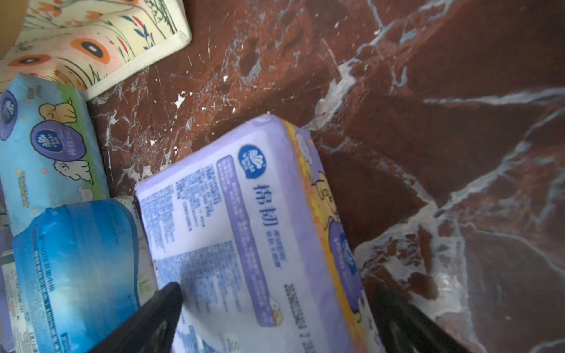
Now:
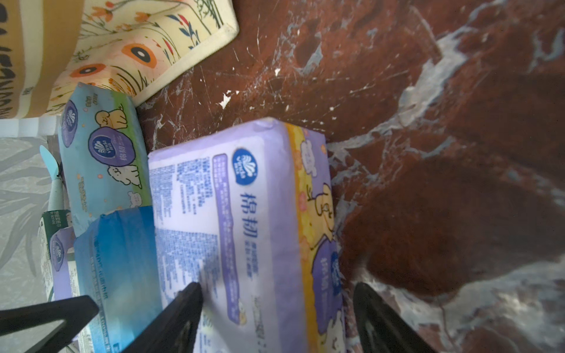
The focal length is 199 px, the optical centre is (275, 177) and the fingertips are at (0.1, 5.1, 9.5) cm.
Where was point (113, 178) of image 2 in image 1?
[60, 173]
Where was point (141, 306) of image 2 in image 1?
[92, 295]
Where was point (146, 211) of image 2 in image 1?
[98, 204]
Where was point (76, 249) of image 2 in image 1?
[16, 247]
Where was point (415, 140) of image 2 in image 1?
[325, 139]
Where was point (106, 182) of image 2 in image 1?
[51, 177]
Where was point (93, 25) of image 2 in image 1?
[39, 19]
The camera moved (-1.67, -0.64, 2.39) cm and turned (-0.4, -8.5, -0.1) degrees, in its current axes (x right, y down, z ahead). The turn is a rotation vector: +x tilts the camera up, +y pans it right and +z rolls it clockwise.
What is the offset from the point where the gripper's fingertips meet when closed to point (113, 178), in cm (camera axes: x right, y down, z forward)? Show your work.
In image 1: (60, 173)
Lens distortion: small
Corrected for the turn = (60, 173) rotated by (0.4, 8.5, 0.1) degrees = (115, 172)
Parallax in y = 172 - 178 = -6 px, too small to triangulate
Depth by eye ≈ 19.6 cm
Right of the camera = (x - centre x) · depth / focal length = (113 - 275) · 19.6 / 199 = -16.0 cm
Down from the camera = (y - centre y) · depth / focal length = (178 - 177) · 19.6 / 199 = 0.1 cm
Offset = (right, down, depth) - fingertips = (-16.0, 0.1, 19.6) - (0.1, 5.1, 9.5) = (-16.1, -5.0, 10.1) cm
Between the fingers? no
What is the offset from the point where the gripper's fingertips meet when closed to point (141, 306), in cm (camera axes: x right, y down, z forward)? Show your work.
In image 1: (92, 295)
Lens distortion: small
Corrected for the turn = (92, 295) rotated by (0.4, 8.5, 0.1) degrees = (141, 280)
Parallax in y = 280 - 306 = -26 px
Pixels from centre = 280 - 177 = 103 px
Depth = (focal length · move down - pixels from centre · move ahead) / parallax = (199 · (-0.64) - 103 · 2.39) / (-26) = (-127.36 - 246.17) / (-26) = -373.53 / (-26) = 14.4 cm
Right of the camera ≈ -9.8 cm
Down from the camera ≈ 8.8 cm
Offset = (right, down, depth) - fingertips = (-9.8, 8.8, 14.4) - (0.1, 5.1, 9.5) = (-9.9, 3.7, 4.9) cm
Between the fingers? no
